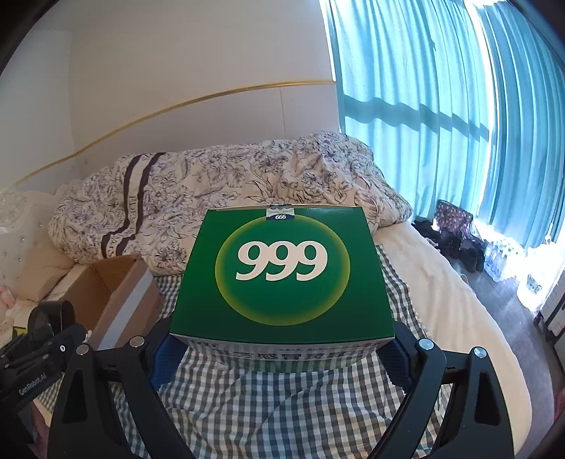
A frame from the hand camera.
Q: Which is the closer of the two, the point at (446,334) or the point at (329,282)?
A: The point at (329,282).
Q: How far off is the point at (442,223) from whoever took this picture? Round it. Write numbers in words.
A: Fifty-nine inches.
Q: What's the range from the camera to the point at (266,345)? Round it. Write numbers in words.
A: Three inches.
Q: Does the point at (378,106) or the point at (255,232) sit farther from the camera?
A: The point at (378,106).
Q: What is the depth value of the point at (376,73)? Round it. Write numbers in words.
A: Forty inches.
Q: what is distance between the point at (378,106) and the point at (376,73)
Round it. Write numbers in words.
A: Ten inches.
Q: I'd like to know the distance between the point at (446,334) and the point at (255,232). Round it. Write numbers in words.
A: Sixteen inches.
